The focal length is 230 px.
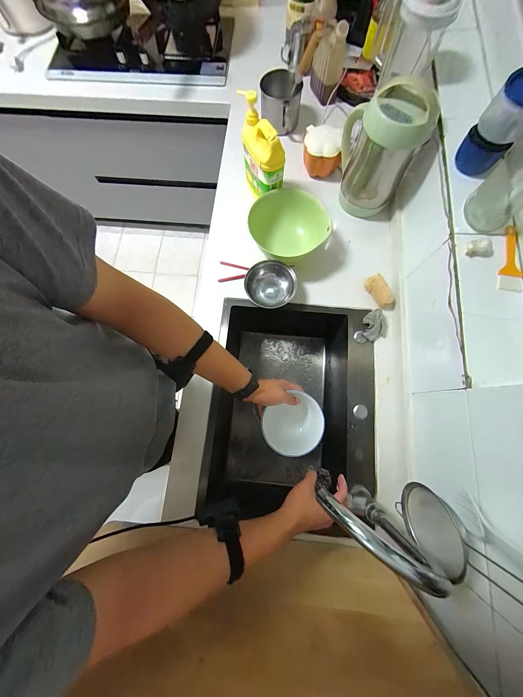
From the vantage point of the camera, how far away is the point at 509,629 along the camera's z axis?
1.075 ft

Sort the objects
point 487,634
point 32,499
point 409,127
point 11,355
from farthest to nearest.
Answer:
point 409,127
point 487,634
point 32,499
point 11,355

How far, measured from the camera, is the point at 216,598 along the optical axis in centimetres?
41.2

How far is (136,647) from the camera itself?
340mm

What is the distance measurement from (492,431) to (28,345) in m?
0.73

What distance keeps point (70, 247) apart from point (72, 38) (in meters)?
1.26

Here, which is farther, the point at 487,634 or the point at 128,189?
the point at 128,189

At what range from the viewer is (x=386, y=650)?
34.4 centimetres

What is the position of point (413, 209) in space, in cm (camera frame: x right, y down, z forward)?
(43.0, -39.3, 66.3)

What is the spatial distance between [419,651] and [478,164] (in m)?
0.88

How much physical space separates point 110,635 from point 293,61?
157.5 centimetres

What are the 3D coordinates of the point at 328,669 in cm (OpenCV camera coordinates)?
(9.2, 44.0, 32.1)

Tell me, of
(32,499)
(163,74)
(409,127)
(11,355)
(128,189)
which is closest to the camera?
(11,355)

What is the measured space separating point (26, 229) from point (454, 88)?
101.6cm

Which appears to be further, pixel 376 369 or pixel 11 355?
pixel 376 369

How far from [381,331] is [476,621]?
55.2cm

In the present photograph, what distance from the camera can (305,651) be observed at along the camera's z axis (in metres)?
0.34

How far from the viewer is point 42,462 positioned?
227 mm

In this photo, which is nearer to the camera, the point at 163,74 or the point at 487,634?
the point at 487,634

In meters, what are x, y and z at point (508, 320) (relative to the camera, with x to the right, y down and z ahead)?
(0.487, -0.056, 0.462)

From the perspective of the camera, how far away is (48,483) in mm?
232

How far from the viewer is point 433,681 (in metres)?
0.31

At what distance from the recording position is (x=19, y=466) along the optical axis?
209mm
